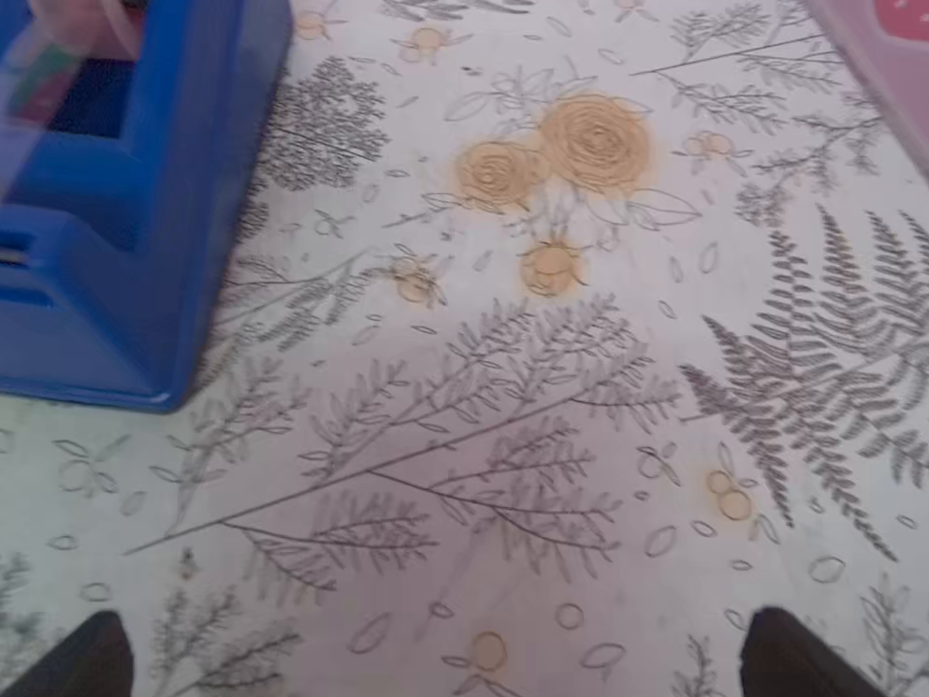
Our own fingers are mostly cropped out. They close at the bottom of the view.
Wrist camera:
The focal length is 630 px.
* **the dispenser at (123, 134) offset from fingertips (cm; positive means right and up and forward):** [-8.0, 5.1, 9.4]
